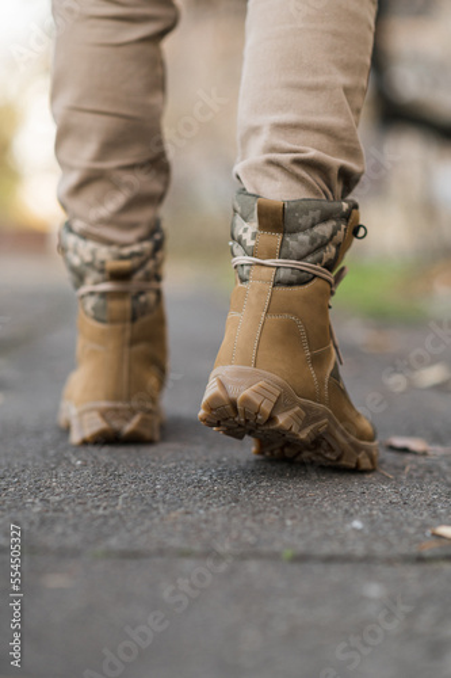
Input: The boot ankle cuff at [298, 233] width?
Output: 11.6 centimetres
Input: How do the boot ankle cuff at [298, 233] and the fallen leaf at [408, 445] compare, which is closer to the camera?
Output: the boot ankle cuff
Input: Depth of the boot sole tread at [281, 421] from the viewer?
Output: 109.8 centimetres
